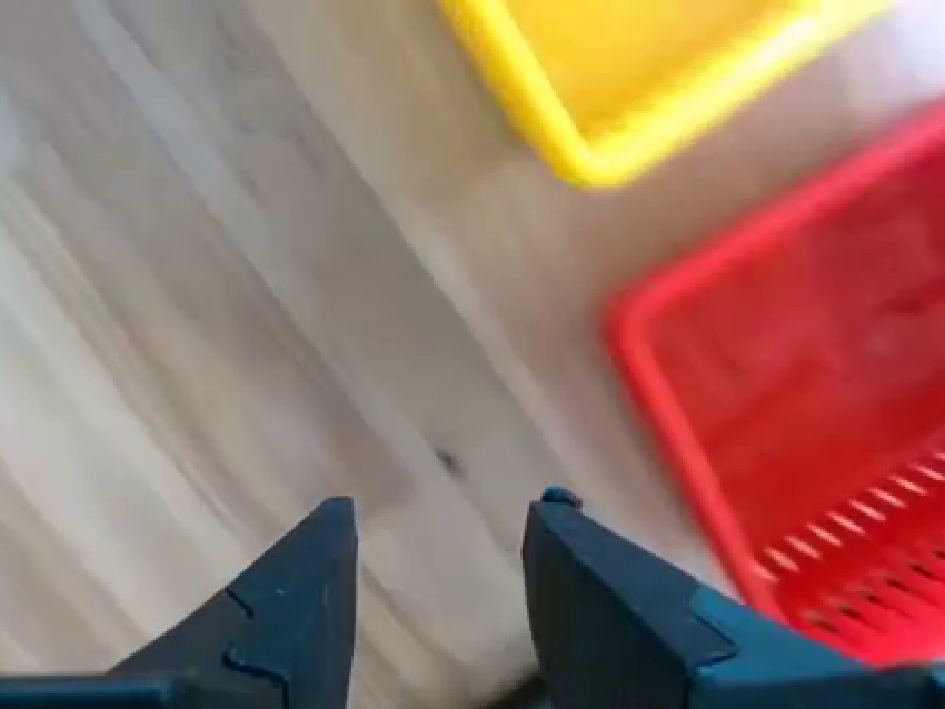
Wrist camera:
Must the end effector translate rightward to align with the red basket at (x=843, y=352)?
yep

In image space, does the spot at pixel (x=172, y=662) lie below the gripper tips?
Yep.

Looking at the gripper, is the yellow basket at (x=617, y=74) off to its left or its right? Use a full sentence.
Horizontally, the yellow basket at (x=617, y=74) is offset from the gripper to the right.

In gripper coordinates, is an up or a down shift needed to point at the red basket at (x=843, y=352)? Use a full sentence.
To aim directly at the red basket at (x=843, y=352), the end effector must shift, in its own frame, down.

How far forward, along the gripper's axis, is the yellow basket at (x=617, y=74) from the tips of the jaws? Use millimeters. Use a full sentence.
Measured along the approach axis, the fingertips are short of the yellow basket at (x=617, y=74) by 175 millimeters.

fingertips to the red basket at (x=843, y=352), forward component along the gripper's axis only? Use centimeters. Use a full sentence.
The remaining forward travel before the fingers are even with the red basket at (x=843, y=352) is 17 centimeters.

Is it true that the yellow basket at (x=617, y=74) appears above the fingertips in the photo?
Yep.

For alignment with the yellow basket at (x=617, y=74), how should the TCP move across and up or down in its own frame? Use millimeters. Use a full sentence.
In the end effector's frame, pointing the fingers straight at the yellow basket at (x=617, y=74) calls for a shift of 72 millimeters to the right and 75 millimeters up.

